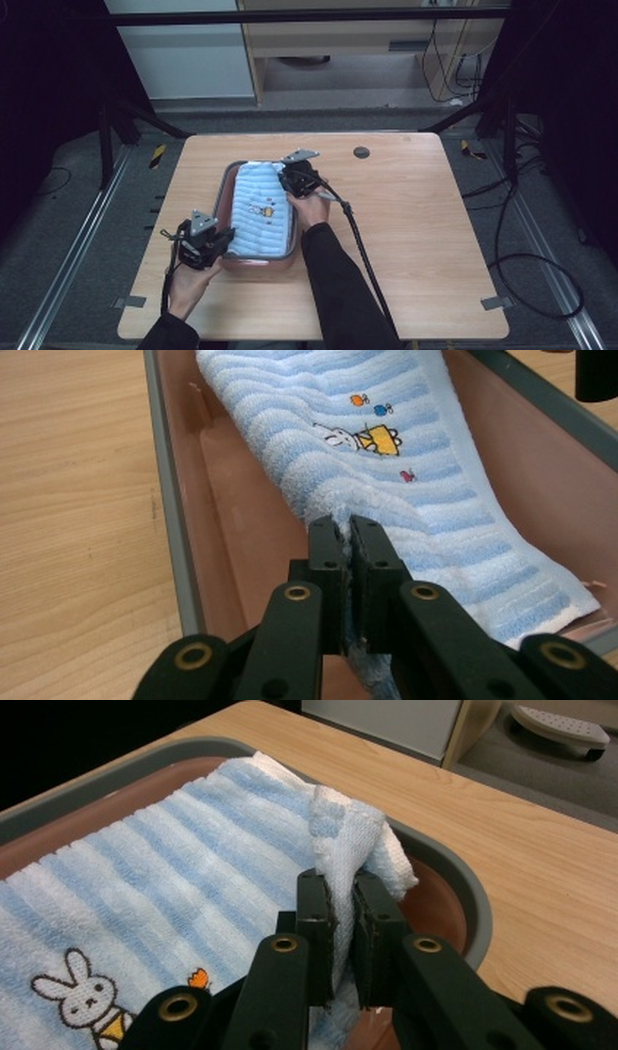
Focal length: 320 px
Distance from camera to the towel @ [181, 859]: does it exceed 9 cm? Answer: Yes.
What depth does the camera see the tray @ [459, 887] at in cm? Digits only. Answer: 12.2
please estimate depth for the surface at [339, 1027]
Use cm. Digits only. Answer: 8.8
